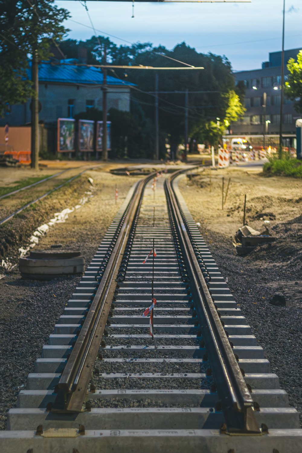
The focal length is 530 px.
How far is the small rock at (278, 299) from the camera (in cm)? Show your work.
Opposite edges: (269, 301), (286, 301)
True size ≈ 27.7 cm
Apparent size = 286 − 269 = 17 px
Distance from the camera = focal length × true size ÷ apparent size = 530 × 27.7 ÷ 17 = 863.6 cm
